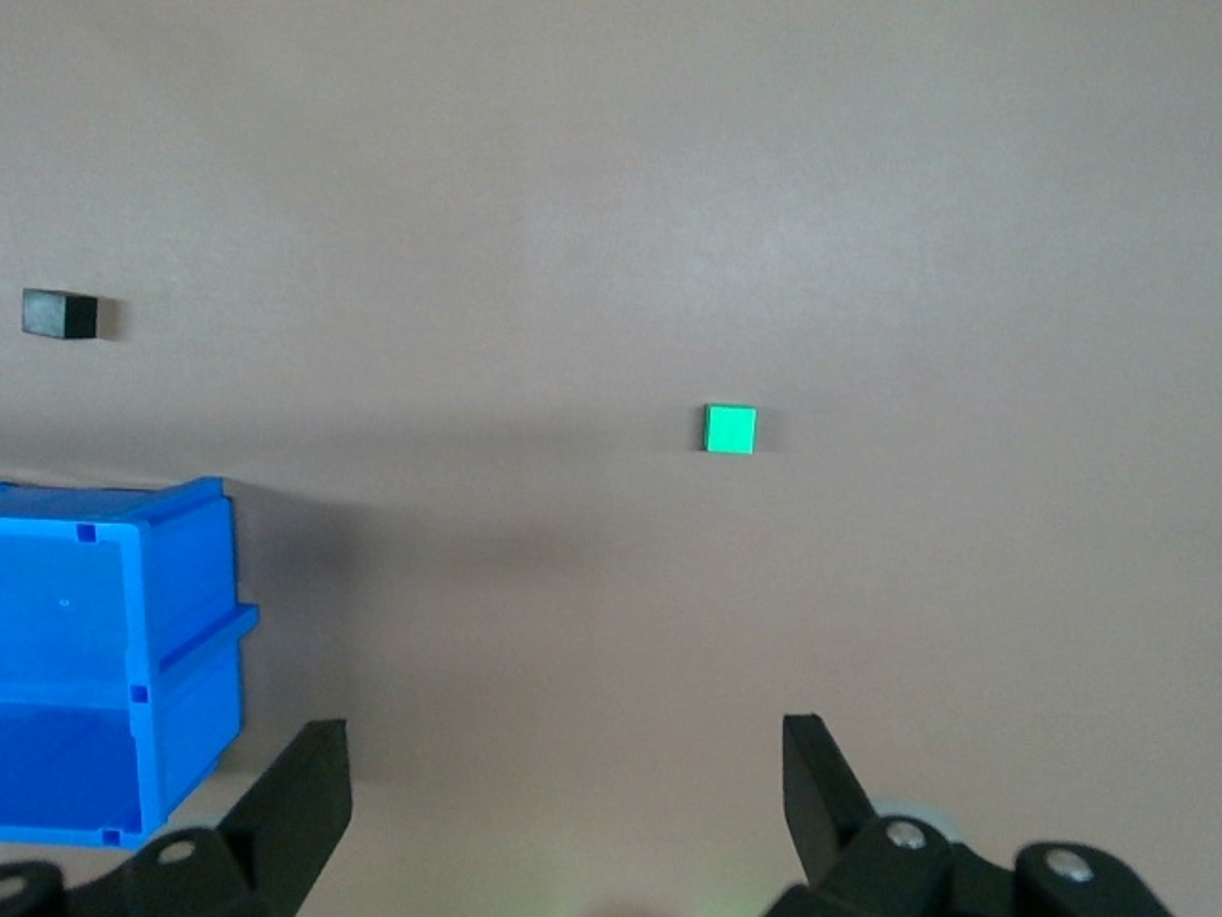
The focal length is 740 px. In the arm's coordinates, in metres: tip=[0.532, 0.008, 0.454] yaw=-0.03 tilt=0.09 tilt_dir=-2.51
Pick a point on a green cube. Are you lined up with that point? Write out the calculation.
Green cube: pixel (728, 426)
Spot straight below the gripper: (634, 440)
Error right in the image ≈ 0.075 m
Error up in the image ≈ 0.014 m
Image right, in the arm's axes = (cos(yaw), sin(yaw)) = (cos(-0.03), sin(-0.03)) = (1.000, -0.030)
Image up, in the arm's axes = (-sin(yaw), cos(yaw)) = (0.030, 1.000)
Move = error right * image right + error up * image up = 0.075 * (1.000, -0.030) + 0.014 * (0.030, 1.000) = (0.075, 0.012) m
New position = tip + move = (0.532, 0.008) + (0.075, 0.012) = (0.607, 0.020) m
Length of the move = sqrt(0.075^2 + 0.012^2) = 0.076 m
Lined up (within 0.02 m)? 0.076 >= 0.02, so no
